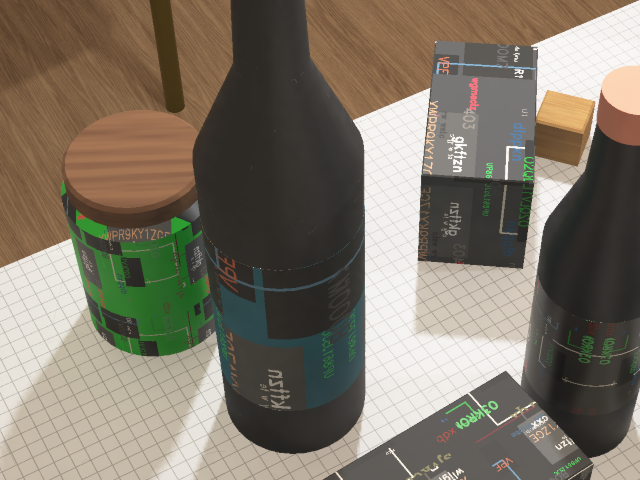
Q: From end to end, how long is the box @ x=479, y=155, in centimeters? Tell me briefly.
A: 13.3 centimeters or so.
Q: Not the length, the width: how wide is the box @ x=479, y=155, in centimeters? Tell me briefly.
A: It's about 6.1 centimeters across.
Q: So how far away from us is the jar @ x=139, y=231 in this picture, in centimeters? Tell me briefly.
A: That's 67.6 centimeters.
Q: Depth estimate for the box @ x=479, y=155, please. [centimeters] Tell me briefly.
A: 74.9 centimeters, roughly.
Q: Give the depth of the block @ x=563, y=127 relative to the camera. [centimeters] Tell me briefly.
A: It's 82.4 centimeters away.
